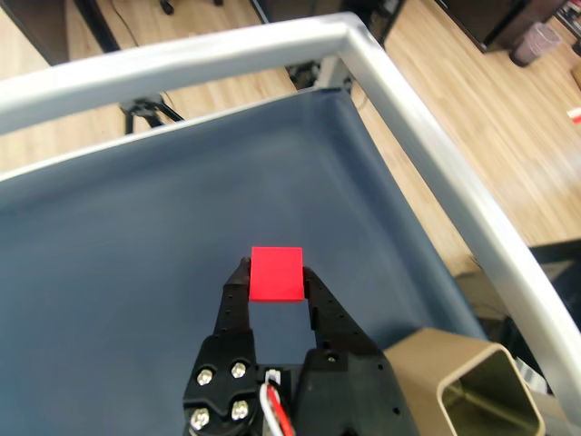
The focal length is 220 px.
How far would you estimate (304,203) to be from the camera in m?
0.302

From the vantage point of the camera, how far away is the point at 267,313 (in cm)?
25.2

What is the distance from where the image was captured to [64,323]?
0.713ft

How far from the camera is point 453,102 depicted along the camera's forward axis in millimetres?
1301

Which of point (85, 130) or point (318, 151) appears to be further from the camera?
point (85, 130)

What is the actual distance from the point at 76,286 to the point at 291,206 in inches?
9.81

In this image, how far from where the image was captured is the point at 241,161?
300 millimetres

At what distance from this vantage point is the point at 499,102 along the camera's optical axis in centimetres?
135.6

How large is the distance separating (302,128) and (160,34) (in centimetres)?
151.4

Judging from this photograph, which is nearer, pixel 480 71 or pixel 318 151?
pixel 318 151

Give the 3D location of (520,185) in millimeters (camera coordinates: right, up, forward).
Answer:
(1187, 161, 1106)

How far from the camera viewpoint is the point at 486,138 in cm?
121.4

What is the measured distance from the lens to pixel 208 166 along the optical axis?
289 mm

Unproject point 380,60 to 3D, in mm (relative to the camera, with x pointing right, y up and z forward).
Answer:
(125, 203, 288)

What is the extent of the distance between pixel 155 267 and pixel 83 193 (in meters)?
0.121

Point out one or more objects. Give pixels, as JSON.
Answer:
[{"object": "container", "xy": [477, 390]}, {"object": "red cube", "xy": [275, 272]}]

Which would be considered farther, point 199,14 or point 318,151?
point 199,14

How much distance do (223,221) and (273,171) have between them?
0.096 metres
